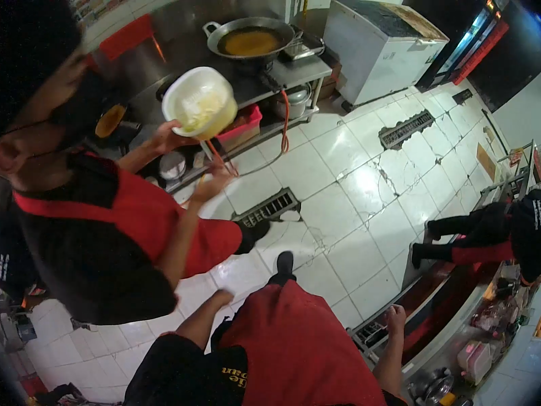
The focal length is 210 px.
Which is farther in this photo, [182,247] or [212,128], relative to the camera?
[212,128]

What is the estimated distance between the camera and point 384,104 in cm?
178.2

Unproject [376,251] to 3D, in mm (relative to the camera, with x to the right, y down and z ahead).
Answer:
(849, 386, 1489)

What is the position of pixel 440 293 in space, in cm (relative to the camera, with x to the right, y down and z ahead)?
(119.6, 64.2, 100.6)

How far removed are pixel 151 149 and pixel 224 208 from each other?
3.531ft

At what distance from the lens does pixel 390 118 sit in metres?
1.774

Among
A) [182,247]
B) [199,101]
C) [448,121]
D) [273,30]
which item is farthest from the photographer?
[448,121]

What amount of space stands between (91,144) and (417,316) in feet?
7.465

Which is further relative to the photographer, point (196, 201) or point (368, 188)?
point (368, 188)

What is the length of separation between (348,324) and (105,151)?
2062 millimetres

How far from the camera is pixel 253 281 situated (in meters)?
1.401

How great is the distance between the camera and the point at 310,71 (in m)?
1.176

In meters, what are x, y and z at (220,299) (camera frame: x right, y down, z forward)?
(-0.166, 0.317, 0.625)

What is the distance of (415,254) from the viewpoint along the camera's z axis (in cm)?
146.6

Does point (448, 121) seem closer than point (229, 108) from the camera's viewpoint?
No

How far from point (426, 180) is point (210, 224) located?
196.3 centimetres

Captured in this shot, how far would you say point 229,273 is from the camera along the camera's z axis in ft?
4.795

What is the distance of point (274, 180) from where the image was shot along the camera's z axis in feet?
5.238

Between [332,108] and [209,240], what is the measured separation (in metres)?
1.644

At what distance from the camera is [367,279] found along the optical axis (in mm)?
1425

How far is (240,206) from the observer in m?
1.584

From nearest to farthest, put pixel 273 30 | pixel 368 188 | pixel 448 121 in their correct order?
pixel 273 30
pixel 368 188
pixel 448 121

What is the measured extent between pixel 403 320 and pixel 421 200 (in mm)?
1504
